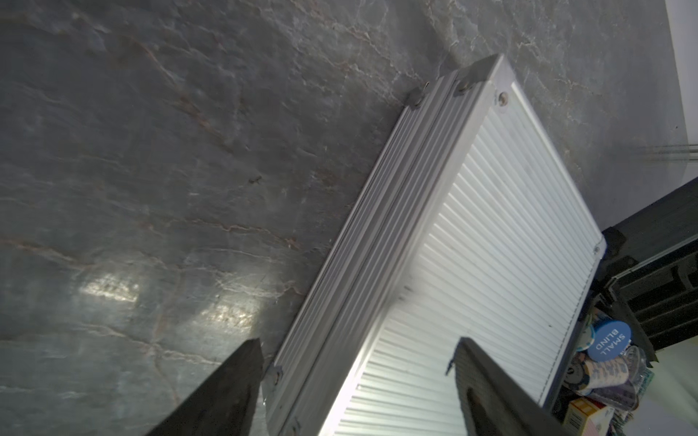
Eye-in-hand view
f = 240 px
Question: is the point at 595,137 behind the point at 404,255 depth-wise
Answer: yes

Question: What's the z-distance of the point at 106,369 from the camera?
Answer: roughly 0.114 meters

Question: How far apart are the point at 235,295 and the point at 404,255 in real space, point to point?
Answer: roughly 0.096 meters

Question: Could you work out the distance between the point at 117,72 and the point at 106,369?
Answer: roughly 0.125 meters

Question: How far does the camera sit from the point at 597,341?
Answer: roughly 0.255 meters

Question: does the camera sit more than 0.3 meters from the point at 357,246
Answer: no

